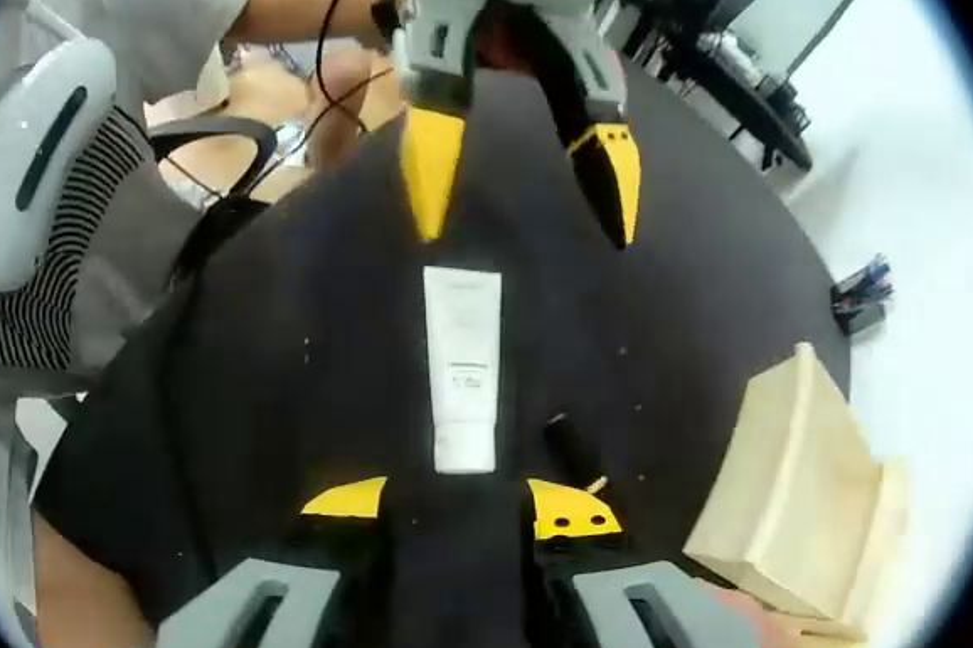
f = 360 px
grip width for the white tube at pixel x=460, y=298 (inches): 1.4
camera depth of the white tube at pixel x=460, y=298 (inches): 7.9
